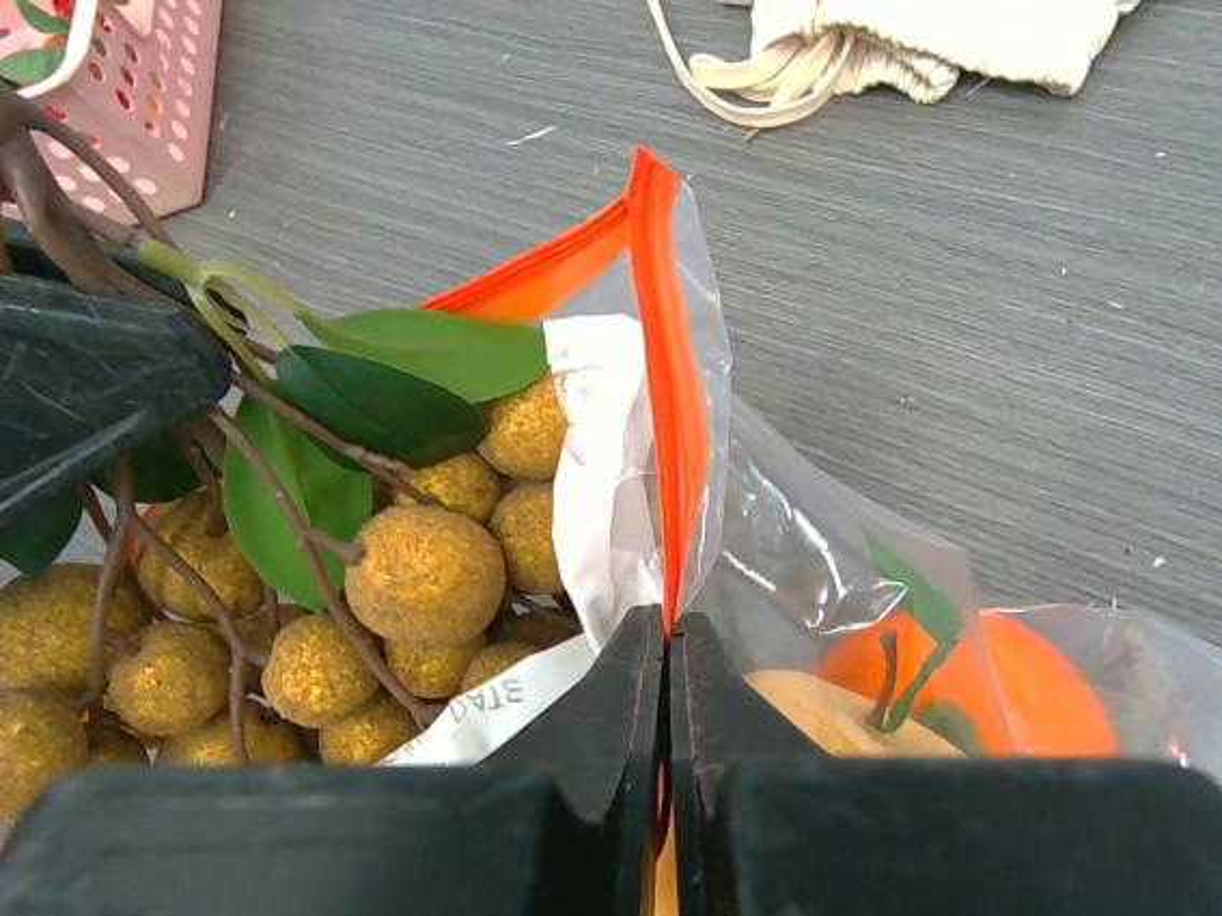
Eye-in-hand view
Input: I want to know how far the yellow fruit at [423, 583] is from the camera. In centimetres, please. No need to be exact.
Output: 14 cm.
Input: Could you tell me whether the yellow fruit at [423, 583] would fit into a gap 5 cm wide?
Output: Yes.
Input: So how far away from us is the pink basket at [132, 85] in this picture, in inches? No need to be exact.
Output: 15 in.
